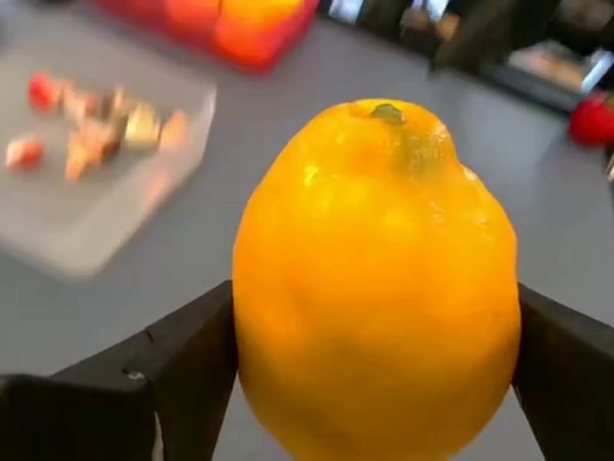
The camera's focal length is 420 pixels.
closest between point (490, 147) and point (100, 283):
point (100, 283)
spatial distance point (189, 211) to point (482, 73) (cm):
48.9
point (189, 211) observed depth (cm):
36.5
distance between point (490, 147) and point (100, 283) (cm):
46.0
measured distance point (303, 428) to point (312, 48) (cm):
56.5
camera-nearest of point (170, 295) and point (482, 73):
point (170, 295)
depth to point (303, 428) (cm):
8.3
